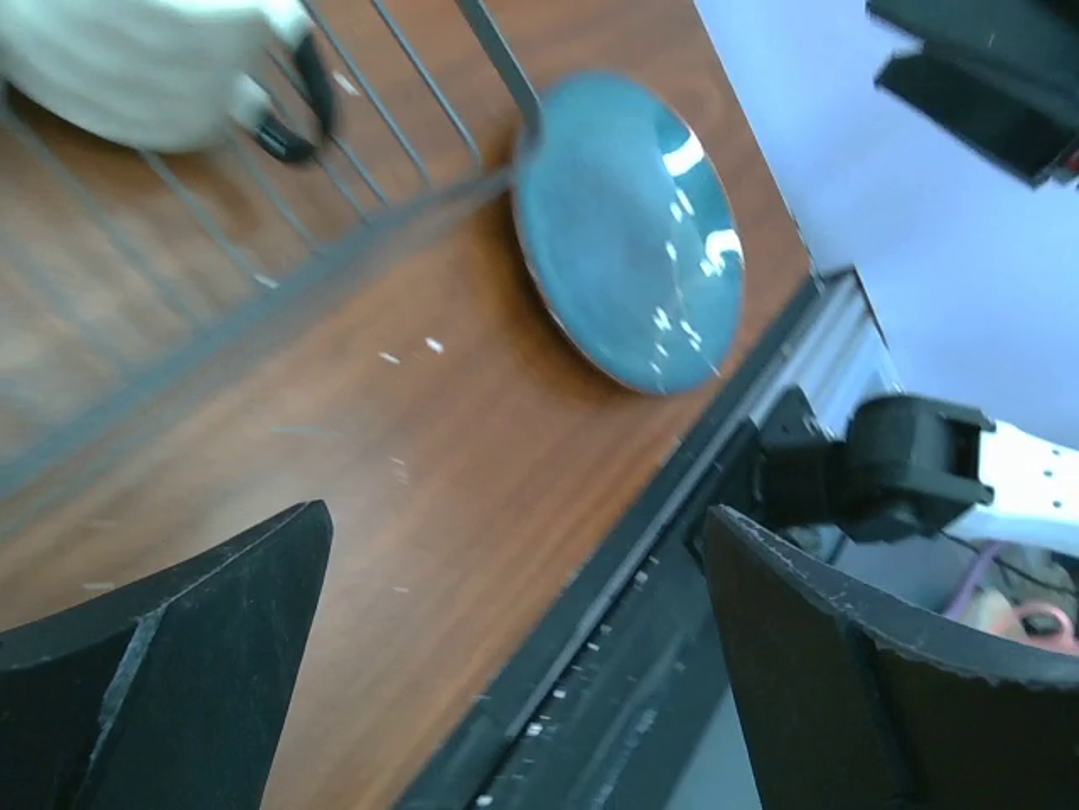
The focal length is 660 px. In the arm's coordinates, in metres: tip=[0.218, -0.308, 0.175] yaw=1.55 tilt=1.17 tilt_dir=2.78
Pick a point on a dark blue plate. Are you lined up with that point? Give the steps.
Dark blue plate: pixel (628, 235)
Spot straight below the gripper: (275, 532)
Gap right in the picture: about 0.211 m
Gap up in the picture: about 0.199 m
Picture right, in the arm's axes = (cos(yaw), sin(yaw)) = (cos(1.55), sin(1.55)) = (0.021, 1.000)
Picture up, in the arm's axes = (-sin(yaw), cos(yaw)) = (-1.000, 0.021)
Move = gap right * picture right + gap up * picture up = 0.211 * (0.021, 1.000) + 0.199 * (-1.000, 0.021) = (-0.195, 0.215) m
New position = tip + move = (0.218, -0.308) + (-0.195, 0.215) = (0.023, -0.093) m
Distance to move = sqrt((-0.195)^2 + 0.215^2) = 0.290 m
Lined up (within 0.02 m)? 0.290 >= 0.02, so no
